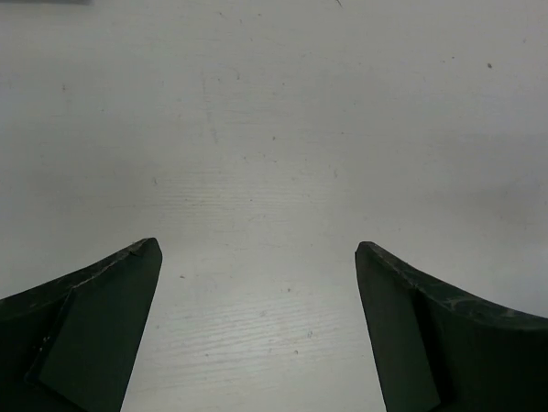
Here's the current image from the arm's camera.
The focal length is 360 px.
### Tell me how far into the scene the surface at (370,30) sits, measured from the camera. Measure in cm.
The surface at (370,30) sits about 38 centimeters away.

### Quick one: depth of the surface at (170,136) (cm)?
About 30 centimeters.

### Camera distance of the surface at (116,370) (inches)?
4 inches or so.

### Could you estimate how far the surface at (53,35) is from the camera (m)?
About 0.28 meters from the camera.

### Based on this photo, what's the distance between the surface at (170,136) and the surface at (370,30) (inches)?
Around 9 inches, point to point.

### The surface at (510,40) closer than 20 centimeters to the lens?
No.

